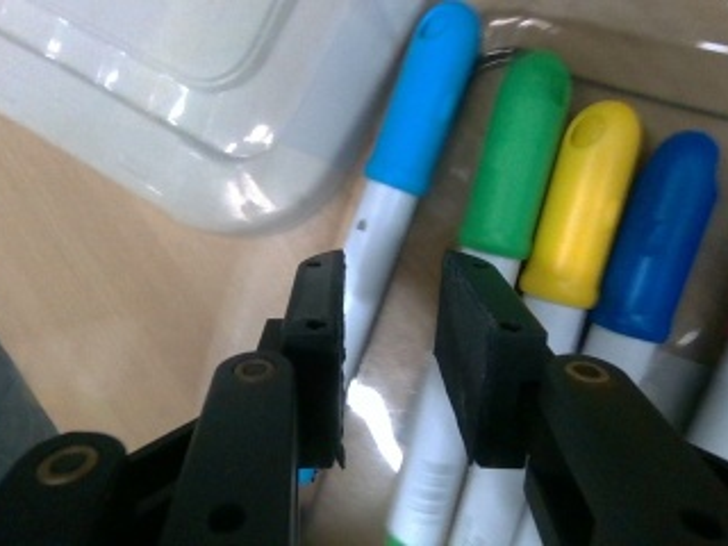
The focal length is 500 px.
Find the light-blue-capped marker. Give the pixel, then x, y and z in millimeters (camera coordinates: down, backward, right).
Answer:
(419, 112), at (-40, -124, 14)

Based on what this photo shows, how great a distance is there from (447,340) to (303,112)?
80mm

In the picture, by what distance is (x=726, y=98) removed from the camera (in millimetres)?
125

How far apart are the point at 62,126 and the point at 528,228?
14.9cm

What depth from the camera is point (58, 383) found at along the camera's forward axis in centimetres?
17.4

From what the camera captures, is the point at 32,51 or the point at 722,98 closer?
the point at 722,98

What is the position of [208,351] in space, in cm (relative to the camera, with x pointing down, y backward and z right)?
(2.6, -16.1, -5.1)

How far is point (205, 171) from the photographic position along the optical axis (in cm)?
14.9

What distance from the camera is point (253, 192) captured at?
0.477ft

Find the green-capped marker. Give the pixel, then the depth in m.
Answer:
[515,160], 0.115 m

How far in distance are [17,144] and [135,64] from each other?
0.057 meters

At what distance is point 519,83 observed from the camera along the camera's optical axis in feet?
0.377

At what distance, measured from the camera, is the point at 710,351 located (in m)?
0.132

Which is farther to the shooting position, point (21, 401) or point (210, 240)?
point (21, 401)

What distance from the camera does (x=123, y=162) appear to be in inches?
6.10

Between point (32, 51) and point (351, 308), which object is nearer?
point (351, 308)

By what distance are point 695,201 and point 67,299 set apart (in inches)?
7.42

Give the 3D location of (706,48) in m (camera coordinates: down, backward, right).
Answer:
(-0.055, -0.125, 0.084)

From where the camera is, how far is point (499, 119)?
11.8 cm
